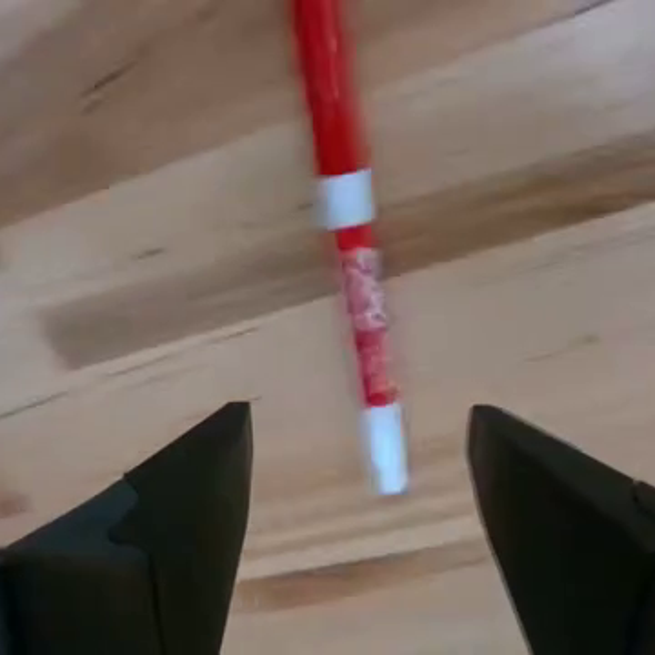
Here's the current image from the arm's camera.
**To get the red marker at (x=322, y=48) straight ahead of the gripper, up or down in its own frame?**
Up.

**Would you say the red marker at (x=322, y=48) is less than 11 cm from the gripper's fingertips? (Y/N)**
Y.

